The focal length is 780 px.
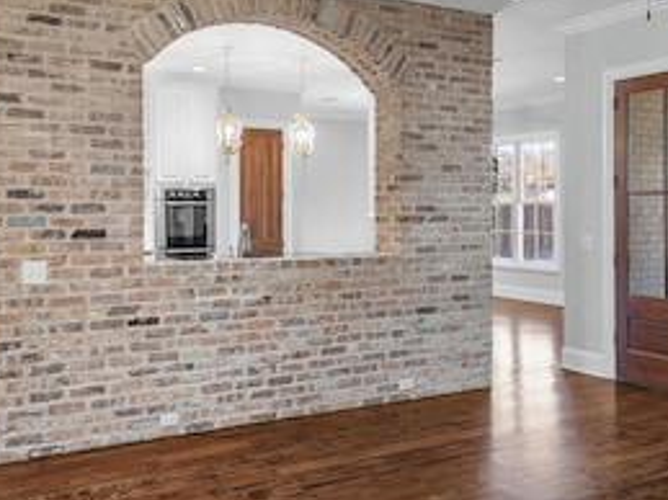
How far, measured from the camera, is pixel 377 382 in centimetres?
522

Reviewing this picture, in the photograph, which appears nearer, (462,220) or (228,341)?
(228,341)

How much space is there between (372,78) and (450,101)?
602 mm

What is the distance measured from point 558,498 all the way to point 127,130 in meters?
2.85

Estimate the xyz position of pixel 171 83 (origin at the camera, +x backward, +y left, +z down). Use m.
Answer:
(-8.91, 1.86, -1.92)

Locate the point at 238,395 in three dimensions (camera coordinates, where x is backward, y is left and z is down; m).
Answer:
(-4.70, 0.56, 0.85)

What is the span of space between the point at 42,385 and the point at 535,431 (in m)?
2.74

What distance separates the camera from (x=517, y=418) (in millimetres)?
4887

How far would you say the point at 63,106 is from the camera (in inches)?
161

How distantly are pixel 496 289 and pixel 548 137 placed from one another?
2400mm

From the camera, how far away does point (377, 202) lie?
535cm

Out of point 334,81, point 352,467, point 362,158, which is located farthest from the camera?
point 362,158

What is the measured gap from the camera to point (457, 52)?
17.8 feet

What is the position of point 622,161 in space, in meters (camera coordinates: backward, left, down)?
(-5.80, -2.15, -0.67)

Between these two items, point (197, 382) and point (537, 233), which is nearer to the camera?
point (197, 382)

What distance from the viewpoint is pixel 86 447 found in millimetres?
4223

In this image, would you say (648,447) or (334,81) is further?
(334,81)

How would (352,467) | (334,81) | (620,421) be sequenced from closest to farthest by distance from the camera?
(352,467) → (620,421) → (334,81)

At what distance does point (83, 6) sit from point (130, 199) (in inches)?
41.5

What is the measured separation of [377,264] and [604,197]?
1.98 m

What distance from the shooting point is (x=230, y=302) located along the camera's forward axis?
4.65 m

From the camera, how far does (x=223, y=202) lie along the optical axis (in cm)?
962

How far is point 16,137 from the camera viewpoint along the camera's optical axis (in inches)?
156
